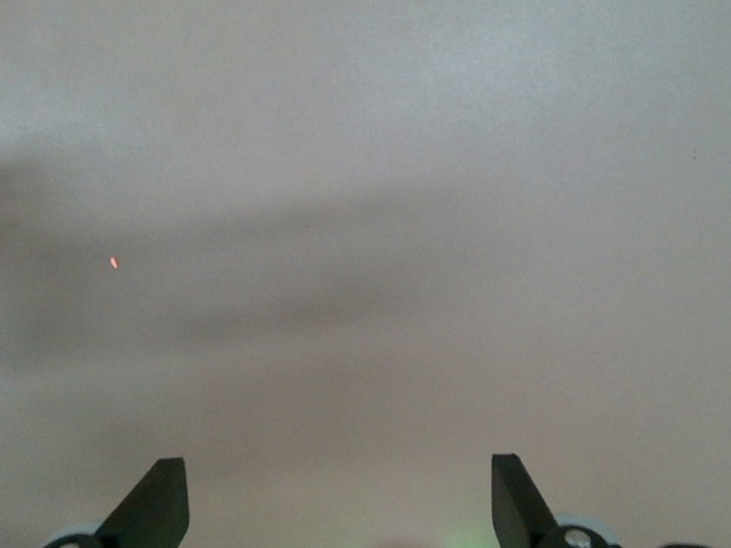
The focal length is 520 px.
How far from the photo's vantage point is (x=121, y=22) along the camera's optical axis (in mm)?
552

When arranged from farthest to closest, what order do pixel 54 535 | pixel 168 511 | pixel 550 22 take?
pixel 54 535
pixel 550 22
pixel 168 511

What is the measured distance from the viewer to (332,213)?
58.9 cm

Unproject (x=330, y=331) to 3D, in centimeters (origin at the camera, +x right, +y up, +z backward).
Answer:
(-4.3, -7.0, -63.0)

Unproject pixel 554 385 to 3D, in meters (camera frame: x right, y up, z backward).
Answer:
(0.230, -0.135, -0.623)

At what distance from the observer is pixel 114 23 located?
0.553 metres

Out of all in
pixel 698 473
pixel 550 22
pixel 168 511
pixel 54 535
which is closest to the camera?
pixel 168 511

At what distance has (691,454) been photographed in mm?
632

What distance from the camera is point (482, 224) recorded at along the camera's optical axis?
1.892 ft

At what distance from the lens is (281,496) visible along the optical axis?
70.5 centimetres

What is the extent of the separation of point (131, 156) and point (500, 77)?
41.6 centimetres

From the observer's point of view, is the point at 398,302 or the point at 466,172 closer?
the point at 466,172

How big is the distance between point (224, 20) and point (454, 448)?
0.566 metres

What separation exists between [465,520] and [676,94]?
1.877 ft

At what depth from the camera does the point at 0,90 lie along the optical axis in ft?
1.917

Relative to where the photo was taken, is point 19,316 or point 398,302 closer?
point 398,302

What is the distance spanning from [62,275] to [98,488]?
31.4cm

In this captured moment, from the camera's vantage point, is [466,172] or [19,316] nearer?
[466,172]

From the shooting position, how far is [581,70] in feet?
1.715

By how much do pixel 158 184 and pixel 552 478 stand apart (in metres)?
0.606

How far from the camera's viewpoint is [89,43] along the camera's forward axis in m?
0.561

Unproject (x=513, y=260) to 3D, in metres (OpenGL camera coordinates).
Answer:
(0.168, 0.015, -0.585)

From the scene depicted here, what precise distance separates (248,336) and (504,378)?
1.040 feet
